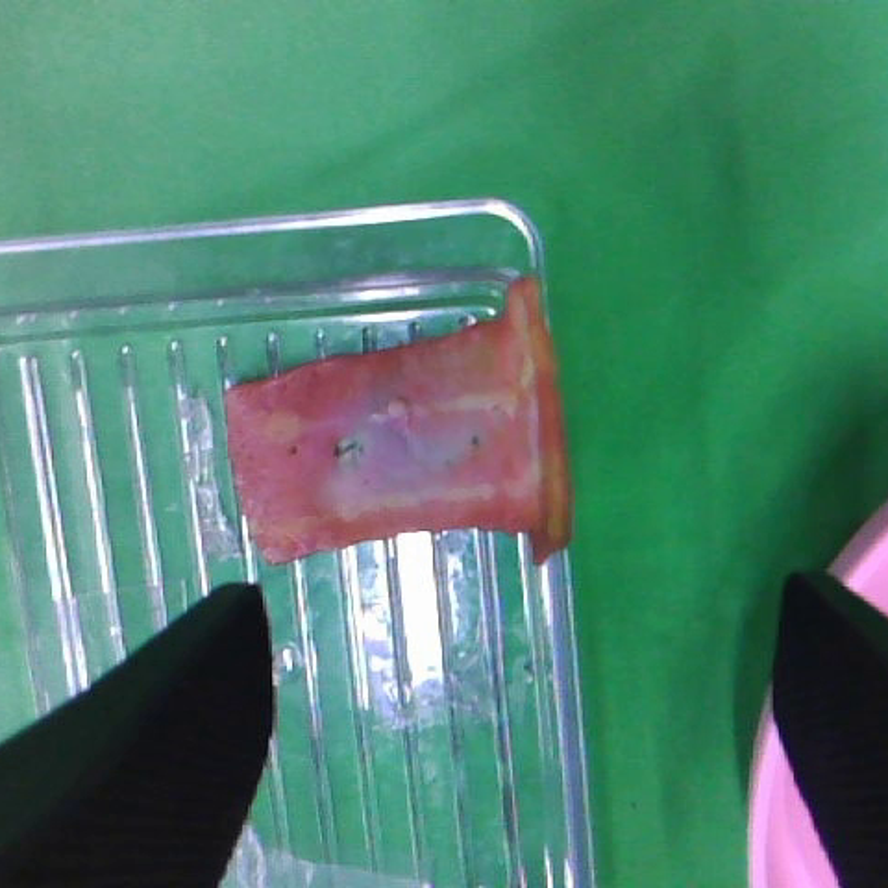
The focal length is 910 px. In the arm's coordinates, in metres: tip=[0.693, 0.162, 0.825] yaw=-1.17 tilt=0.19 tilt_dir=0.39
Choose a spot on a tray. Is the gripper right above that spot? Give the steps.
Tray: at (426, 763)
Going straight down, the gripper lands at: (512, 499)
Gap right in the picture: about -0.018 m
Gap up in the picture: about -0.069 m
Picture right, in the arm's axes = (cos(yaw), sin(yaw)) = (cos(-1.17), sin(-1.17)) = (0.390, -0.921)
Picture up, in the arm's axes = (-sin(yaw), cos(yaw)) = (0.921, 0.390)
Move = gap right * picture right + gap up * picture up = -0.018 * (0.390, -0.921) + (-0.069) * (0.921, 0.390) = (-0.071, -0.010) m
Goal = tip + move = (0.693, 0.162) + (-0.071, -0.010) = (0.622, 0.152) m
Length of the move = sqrt((-0.071)^2 + (-0.010)^2) = 0.072 m
Lined up (within 0.02 m)? 0.072 >= 0.02, so no
